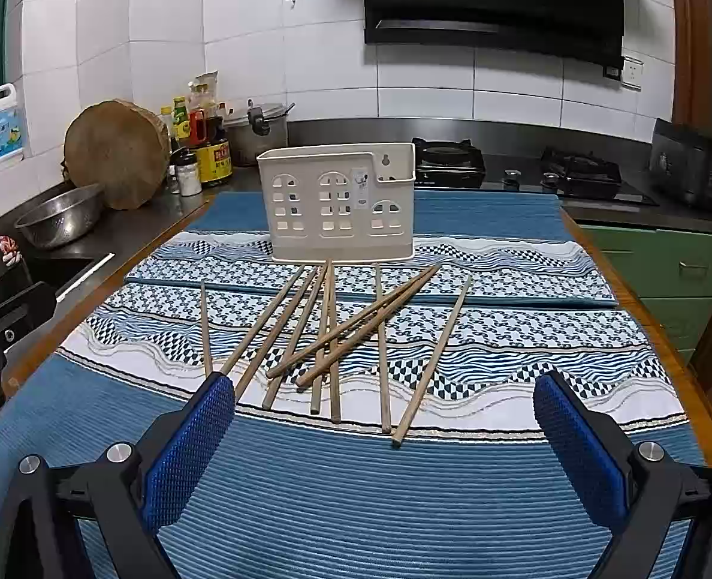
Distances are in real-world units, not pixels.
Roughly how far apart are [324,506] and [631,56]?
1.55 meters

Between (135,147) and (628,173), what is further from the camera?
(628,173)

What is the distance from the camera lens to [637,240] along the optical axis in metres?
0.72

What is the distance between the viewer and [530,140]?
1102 mm

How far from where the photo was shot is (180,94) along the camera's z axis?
1023mm

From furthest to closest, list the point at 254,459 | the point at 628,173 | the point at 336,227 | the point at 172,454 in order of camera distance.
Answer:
the point at 628,173 → the point at 336,227 → the point at 254,459 → the point at 172,454

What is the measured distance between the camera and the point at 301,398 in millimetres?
294

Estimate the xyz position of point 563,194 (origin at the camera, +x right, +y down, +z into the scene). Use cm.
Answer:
(50.7, -23.0, 78.4)

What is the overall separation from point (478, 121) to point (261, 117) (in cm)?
70.9

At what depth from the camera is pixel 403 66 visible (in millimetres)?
1068

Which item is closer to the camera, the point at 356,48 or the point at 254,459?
the point at 254,459

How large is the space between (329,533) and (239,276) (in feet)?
1.12

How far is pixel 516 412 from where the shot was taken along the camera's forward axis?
261 millimetres

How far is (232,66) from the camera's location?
3.709 ft

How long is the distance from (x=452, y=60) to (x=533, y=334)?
1.07m

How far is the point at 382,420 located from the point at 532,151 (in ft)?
3.90

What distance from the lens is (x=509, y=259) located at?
456mm

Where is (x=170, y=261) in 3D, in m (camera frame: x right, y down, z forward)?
(-0.287, -0.040, 0.518)

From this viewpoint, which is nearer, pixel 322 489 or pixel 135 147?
pixel 322 489

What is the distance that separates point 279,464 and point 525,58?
131.8cm

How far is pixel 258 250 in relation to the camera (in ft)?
1.73

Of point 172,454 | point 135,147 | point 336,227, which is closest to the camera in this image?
point 172,454

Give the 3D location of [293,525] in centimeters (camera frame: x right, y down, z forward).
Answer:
(-4.2, 15.1, 20.0)
